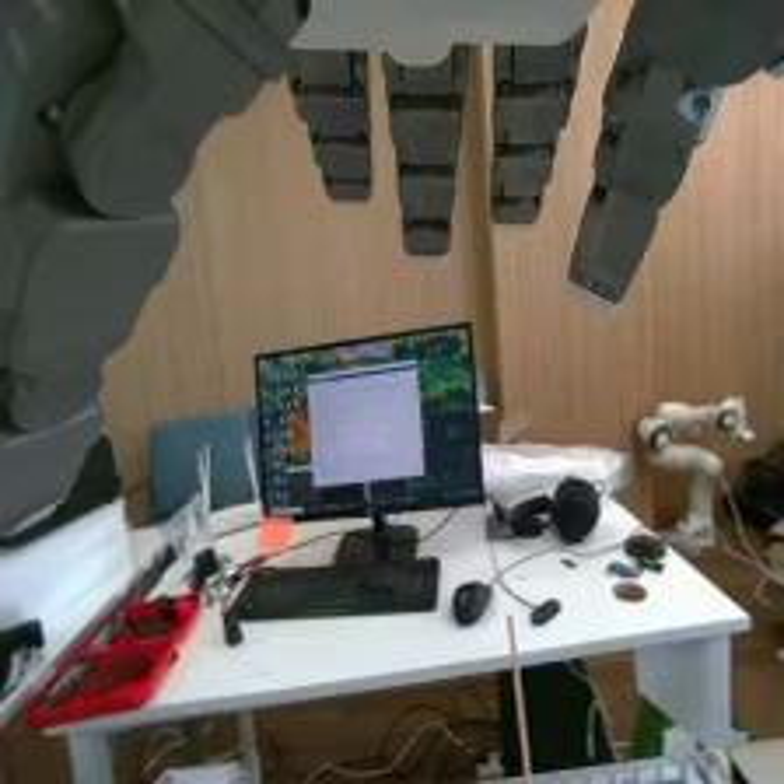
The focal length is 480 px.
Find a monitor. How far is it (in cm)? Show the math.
Location: (383, 425)
Opposite edges: (262, 452), (478, 435)
Apparent size = √((478 - 262)² + (452 - 435)²) = 217 px
True size ≈ 53.3 cm
Distance = focal length × true size / apparent size = 480 × 53.3 / 217 = 117.9 cm
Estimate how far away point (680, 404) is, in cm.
257.3
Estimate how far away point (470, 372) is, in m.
1.125
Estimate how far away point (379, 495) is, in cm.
114.9
